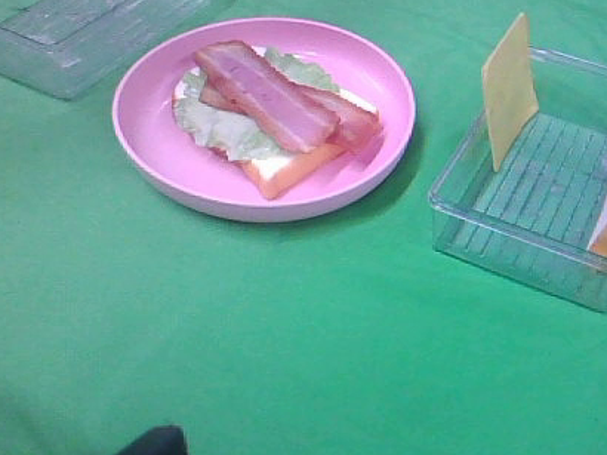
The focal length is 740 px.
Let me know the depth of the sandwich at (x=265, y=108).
49.6 cm
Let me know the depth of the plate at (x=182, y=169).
49.7 cm
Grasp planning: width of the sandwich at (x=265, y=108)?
12.9 cm
